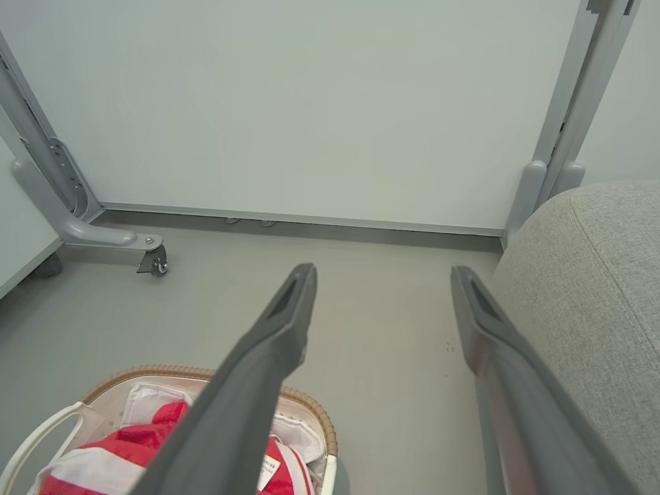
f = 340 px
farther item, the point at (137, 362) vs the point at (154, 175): point at (154, 175)
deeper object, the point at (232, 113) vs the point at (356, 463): point at (232, 113)
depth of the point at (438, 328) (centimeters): 59
